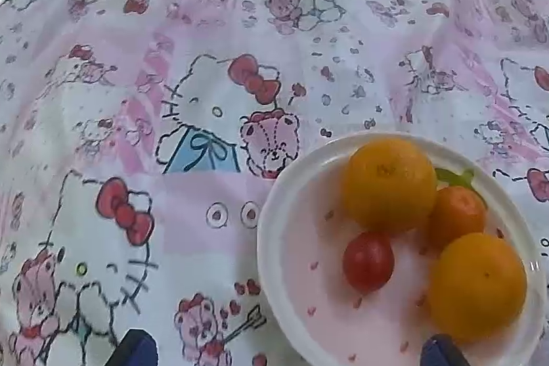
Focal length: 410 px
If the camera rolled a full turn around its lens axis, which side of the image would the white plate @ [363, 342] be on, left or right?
right
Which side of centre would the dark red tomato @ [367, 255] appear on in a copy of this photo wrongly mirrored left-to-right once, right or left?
left
